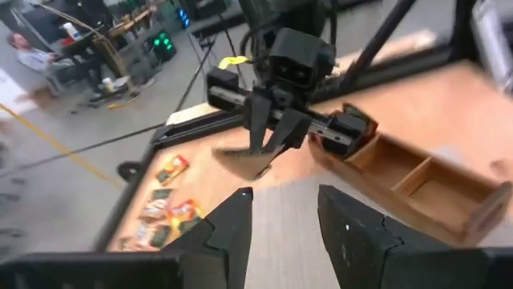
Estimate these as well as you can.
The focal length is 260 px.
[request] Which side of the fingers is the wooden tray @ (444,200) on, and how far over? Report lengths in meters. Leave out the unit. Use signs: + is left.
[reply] -0.219
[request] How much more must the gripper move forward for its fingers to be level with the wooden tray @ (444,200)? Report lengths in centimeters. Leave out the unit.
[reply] 18.1
